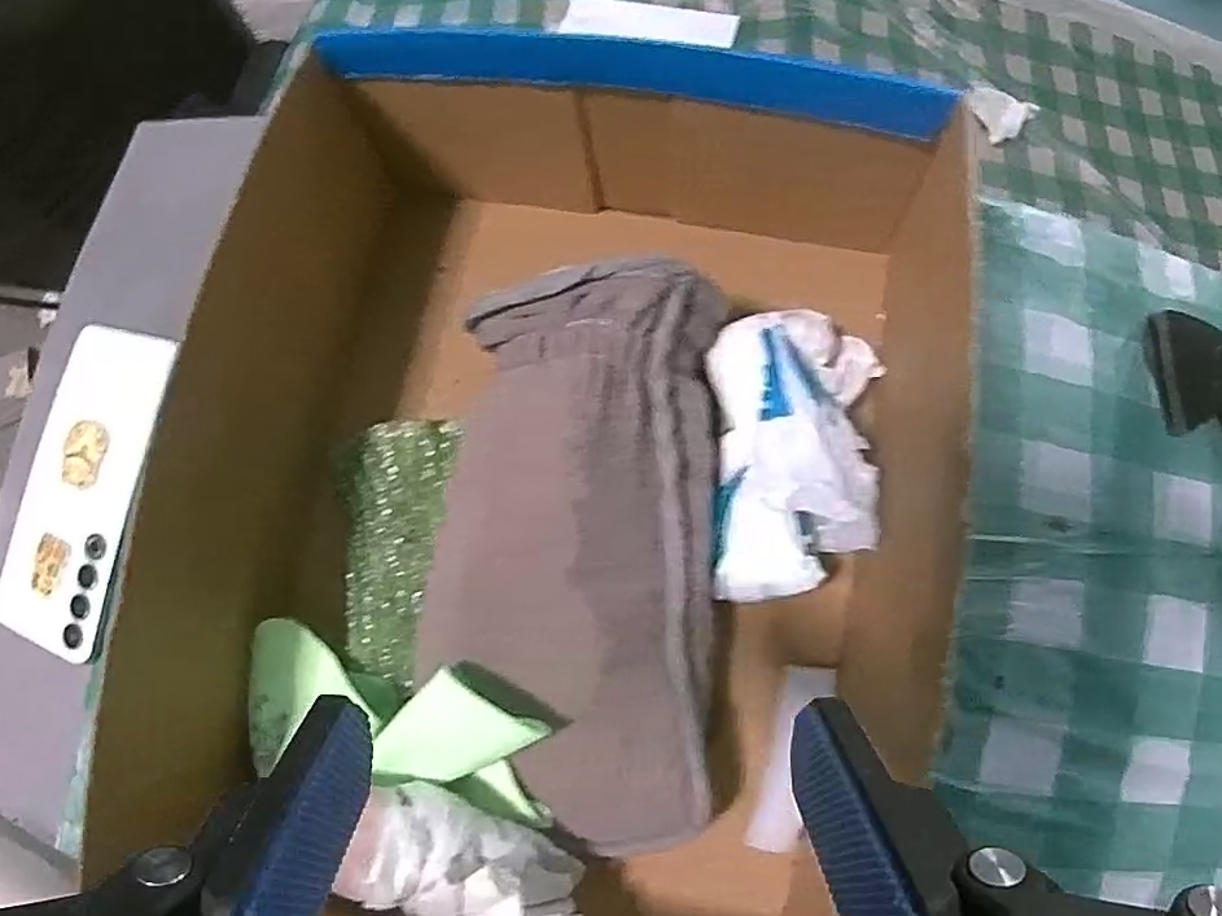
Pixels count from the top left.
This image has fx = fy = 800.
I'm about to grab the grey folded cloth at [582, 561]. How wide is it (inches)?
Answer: The grey folded cloth at [582, 561]: about 3.7in.
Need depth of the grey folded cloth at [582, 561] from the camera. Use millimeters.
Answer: Its depth is about 244mm.
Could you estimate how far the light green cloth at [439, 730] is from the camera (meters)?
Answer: It's roughly 0.248m from the lens.
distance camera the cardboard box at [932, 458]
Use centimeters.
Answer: Roughly 21.1cm.
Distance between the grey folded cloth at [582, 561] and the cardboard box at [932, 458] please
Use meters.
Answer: 0.110m
